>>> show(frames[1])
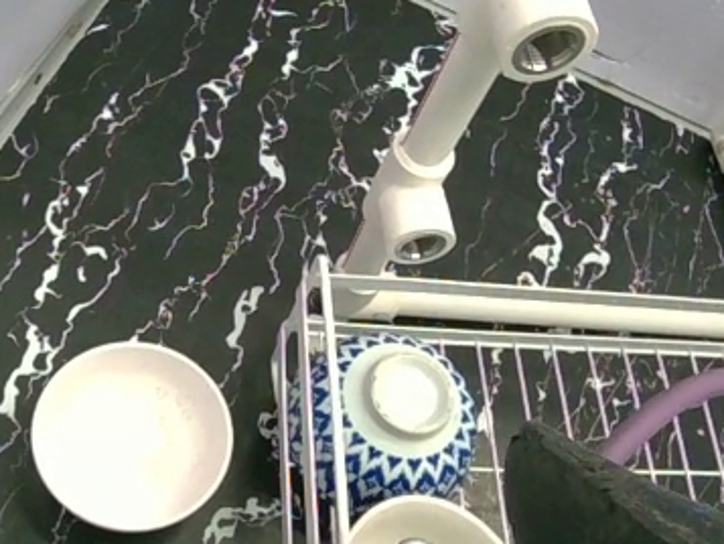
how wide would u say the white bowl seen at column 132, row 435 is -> Roughly 11.1 centimetres.
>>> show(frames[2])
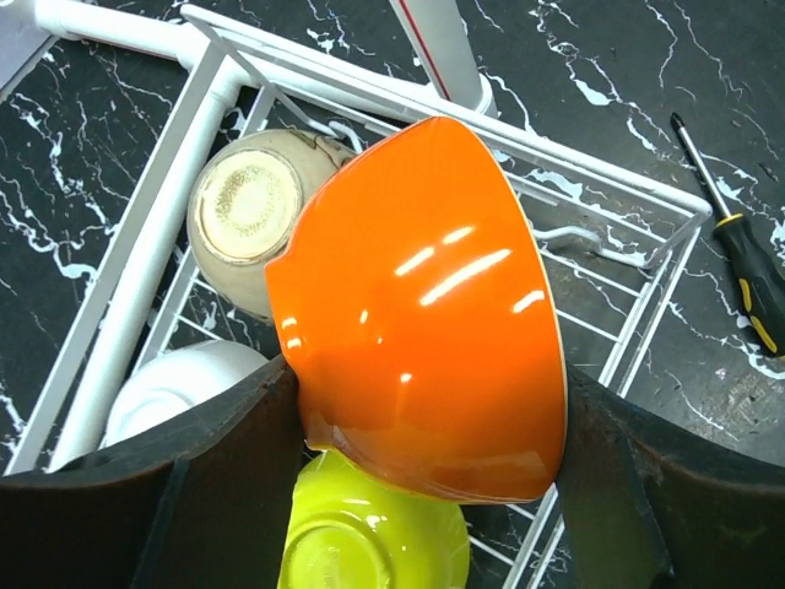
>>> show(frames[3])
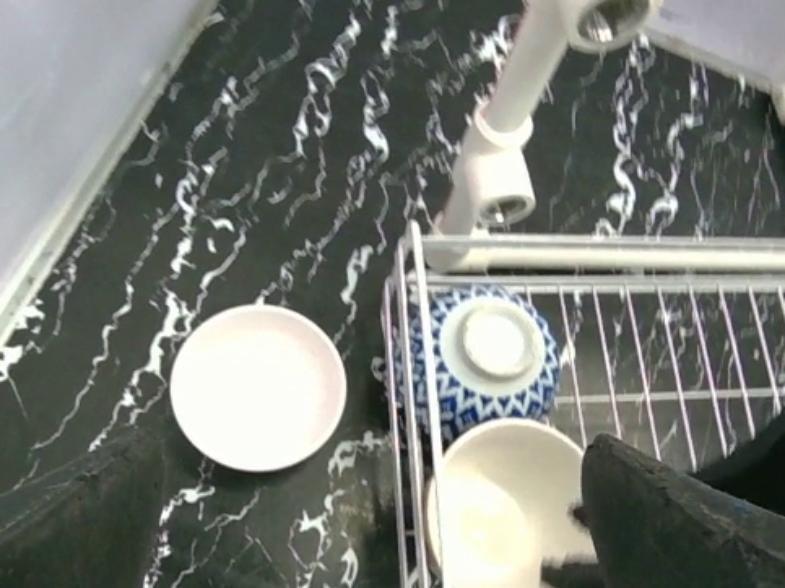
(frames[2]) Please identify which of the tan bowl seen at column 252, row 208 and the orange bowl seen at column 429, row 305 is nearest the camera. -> The closer one is the orange bowl.
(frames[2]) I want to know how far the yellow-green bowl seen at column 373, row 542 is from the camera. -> About 24.5 centimetres.
